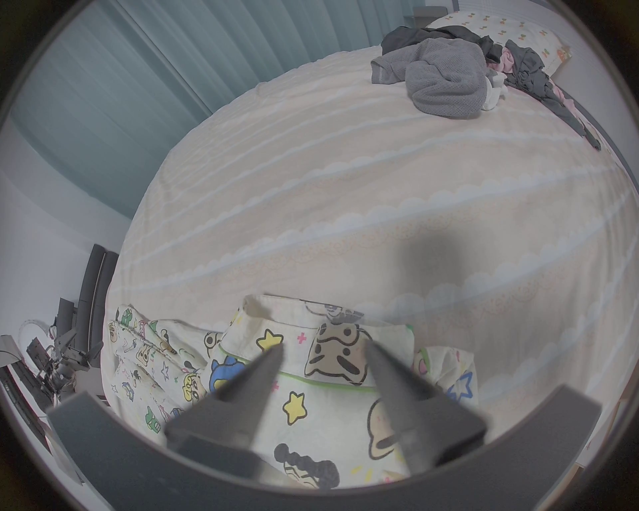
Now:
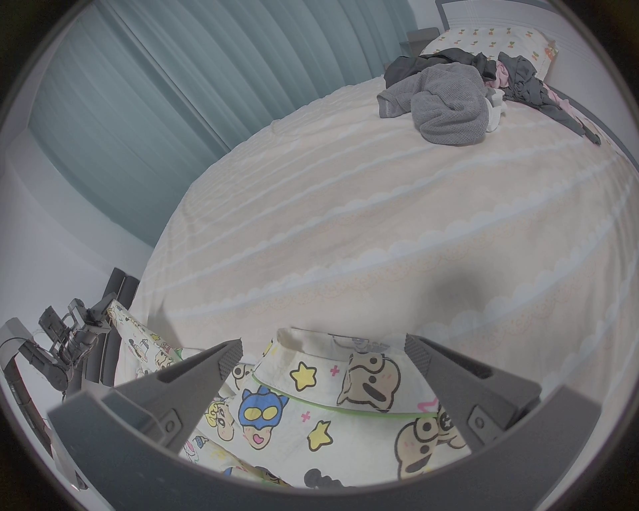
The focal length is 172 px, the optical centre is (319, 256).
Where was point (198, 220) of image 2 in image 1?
[175, 187]
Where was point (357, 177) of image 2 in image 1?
[341, 140]
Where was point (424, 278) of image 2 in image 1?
[402, 247]
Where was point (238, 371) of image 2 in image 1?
[209, 340]
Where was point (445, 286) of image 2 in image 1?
[423, 257]
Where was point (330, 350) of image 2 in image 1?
[301, 317]
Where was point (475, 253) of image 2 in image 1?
[458, 225]
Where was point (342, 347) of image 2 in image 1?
[314, 314]
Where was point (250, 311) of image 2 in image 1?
[222, 277]
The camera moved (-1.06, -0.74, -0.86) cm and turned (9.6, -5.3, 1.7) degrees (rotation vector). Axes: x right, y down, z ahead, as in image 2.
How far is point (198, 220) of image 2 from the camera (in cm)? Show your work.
Match in image 1: (175, 187)
Lens distortion: too large to triangulate
Estimated depth: about 46.2 cm
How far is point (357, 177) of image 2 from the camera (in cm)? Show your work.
Match in image 1: (341, 140)
Lens distortion: too large to triangulate
Estimated depth: about 23.0 cm
